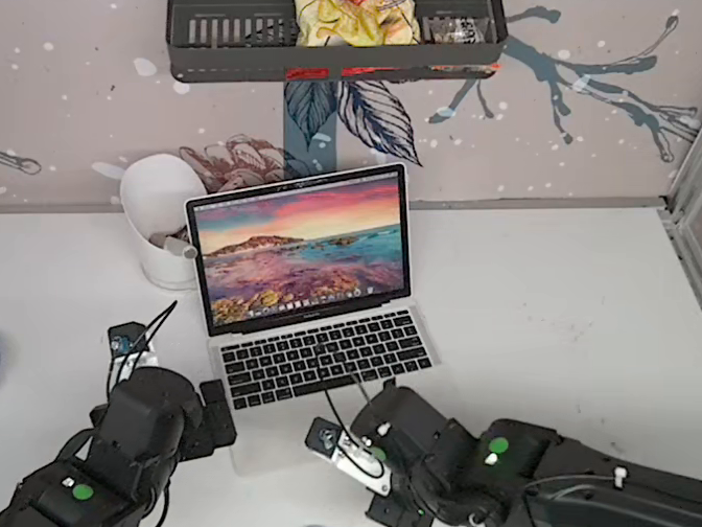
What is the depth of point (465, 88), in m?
1.15
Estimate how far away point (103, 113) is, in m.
1.15
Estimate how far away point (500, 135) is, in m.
1.21
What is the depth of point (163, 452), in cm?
63.7
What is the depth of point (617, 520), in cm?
52.1
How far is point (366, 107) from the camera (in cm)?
117.6
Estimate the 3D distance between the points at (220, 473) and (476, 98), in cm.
67.1
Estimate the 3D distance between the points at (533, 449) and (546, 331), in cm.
53.6
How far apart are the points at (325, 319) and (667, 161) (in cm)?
64.1
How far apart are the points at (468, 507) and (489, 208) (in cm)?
76.3
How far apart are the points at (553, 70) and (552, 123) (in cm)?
10.0
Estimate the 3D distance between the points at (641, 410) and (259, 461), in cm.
51.1
